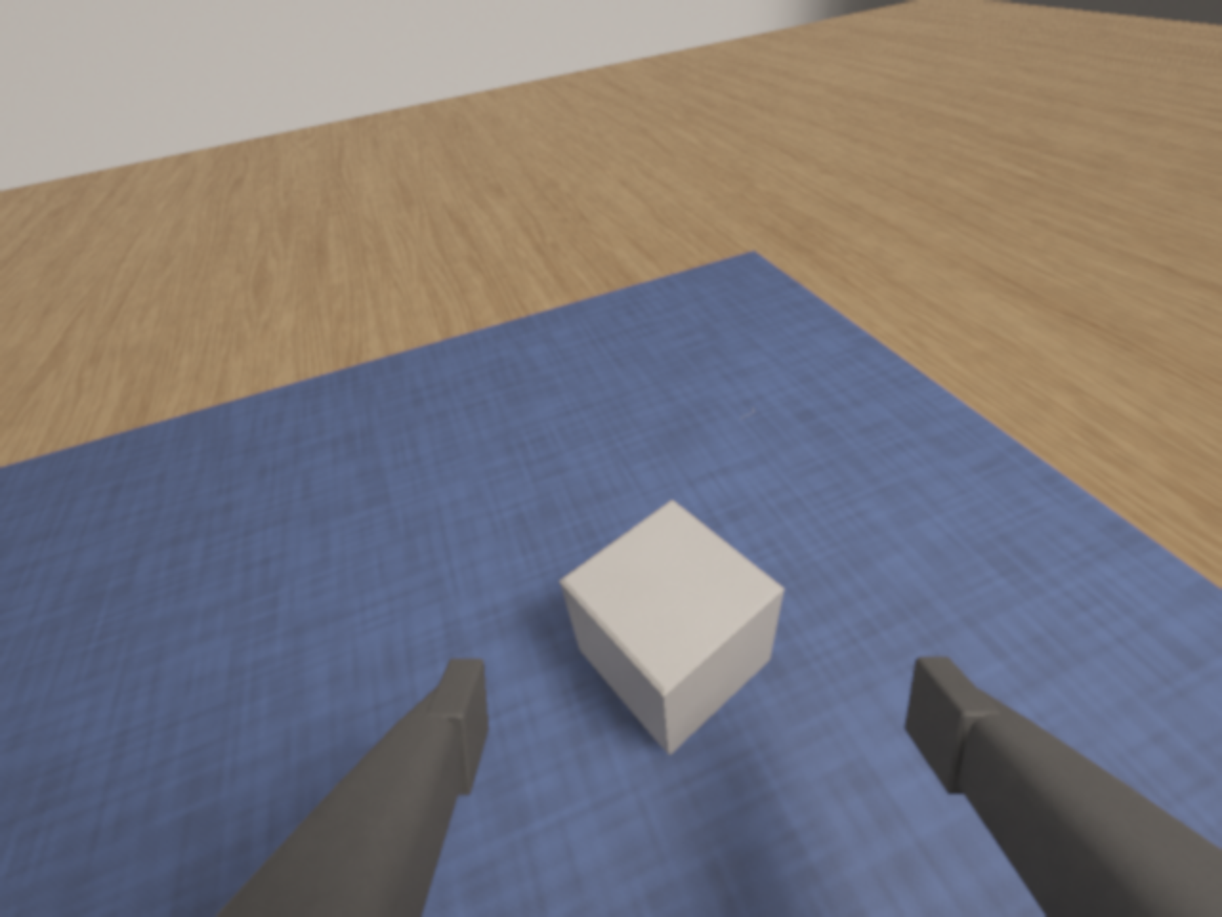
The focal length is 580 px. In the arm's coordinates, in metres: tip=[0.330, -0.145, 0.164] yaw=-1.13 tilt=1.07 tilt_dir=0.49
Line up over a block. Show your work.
Block: at (673, 621)
Going straight down, the gripper lands at: (696, 800)
Gap right in the image ≈ -0.003 m
Gap up in the image ≈ 0.031 m
Image right, in the arm's axes = (cos(yaw), sin(yaw)) = (cos(-1.13), sin(-1.13)) = (0.427, -0.904)
Image up, in the arm's axes = (-sin(yaw), cos(yaw)) = (0.904, 0.427)
Move = gap right × image right + gap up × image up = -0.003 × (0.427, -0.904) + 0.031 × (0.904, 0.427) = (0.027, 0.016) m
New position = tip + move = (0.330, -0.145) + (0.027, 0.016) = (0.357, -0.129) m
Distance to move = √(0.027² + 0.016²) = 0.031 m
Already lined up (within 0.02 m)? 0.031 ≥ 0.02, so no
